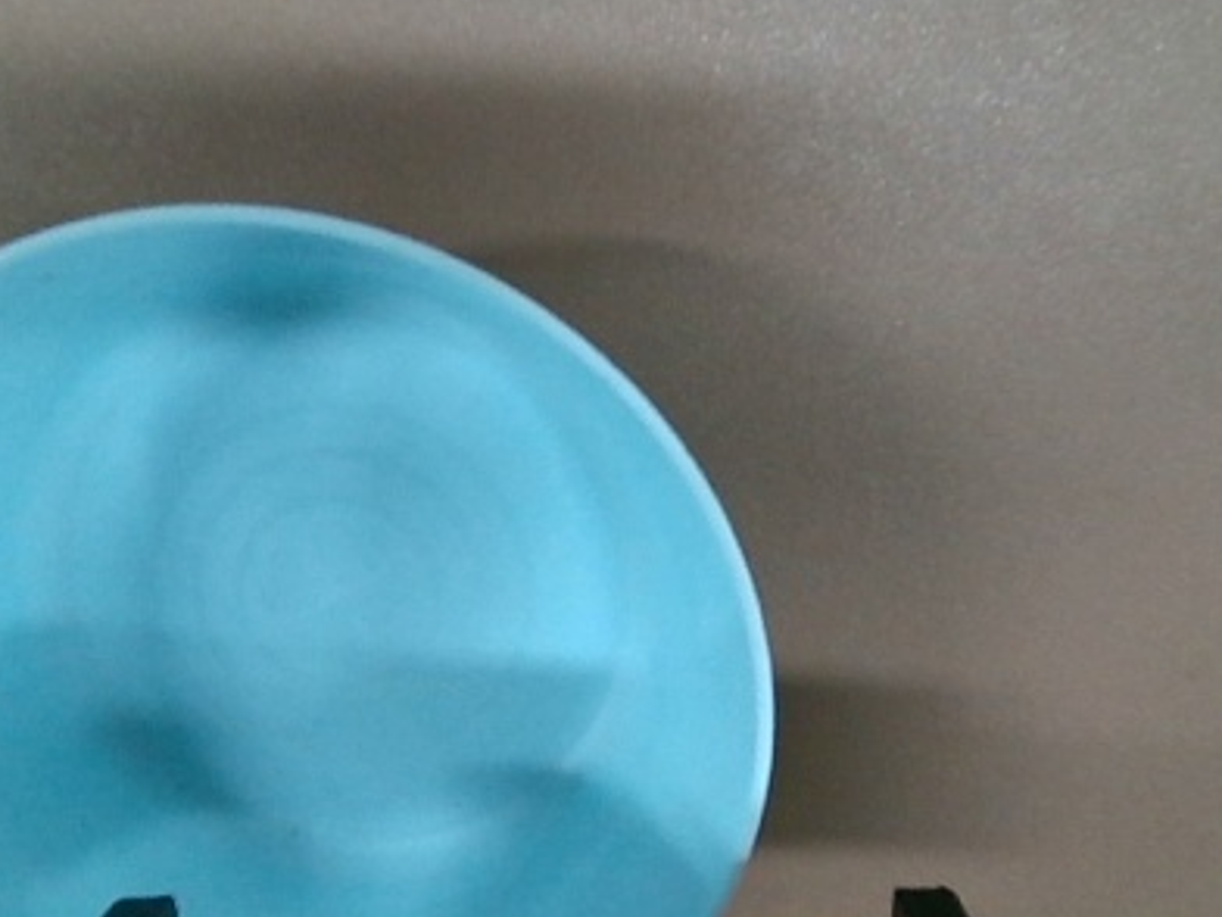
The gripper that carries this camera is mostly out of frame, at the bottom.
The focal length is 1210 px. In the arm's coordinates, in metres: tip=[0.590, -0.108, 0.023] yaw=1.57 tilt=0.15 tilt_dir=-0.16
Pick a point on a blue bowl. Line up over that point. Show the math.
Blue bowl: pixel (226, 562)
Spot straight below the gripper: (542, 887)
Error right in the image ≈ -0.047 m
Error up in the image ≈ 0.042 m
Image right, in the arm's axes = (cos(yaw), sin(yaw)) = (cos(1.57), sin(1.57)) = (0.001, 1.000)
Image up, in the arm's axes = (-sin(yaw), cos(yaw)) = (-1.000, 0.001)
Move = error right · image right + error up · image up = -0.047 · (0.001, 1.000) + 0.042 · (-1.000, 0.001) = (-0.042, -0.047) m
Target = tip + move = (0.590, -0.108) + (-0.042, -0.047) = (0.548, -0.155) m
Length of the move = √((-0.042)² + (-0.047)²) = 0.063 m
Lined up before moving (within 0.02 m)? 0.063 ≥ 0.02, so no
